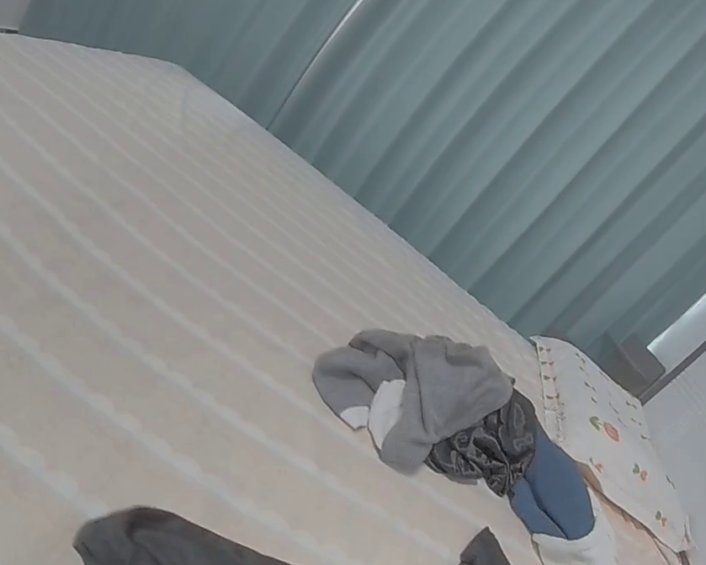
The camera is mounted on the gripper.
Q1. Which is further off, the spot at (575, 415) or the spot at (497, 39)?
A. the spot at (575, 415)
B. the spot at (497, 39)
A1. B

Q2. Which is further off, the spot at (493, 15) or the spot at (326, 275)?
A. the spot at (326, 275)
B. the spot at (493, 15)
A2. B

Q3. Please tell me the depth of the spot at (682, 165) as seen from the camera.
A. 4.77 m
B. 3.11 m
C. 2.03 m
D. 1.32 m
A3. D

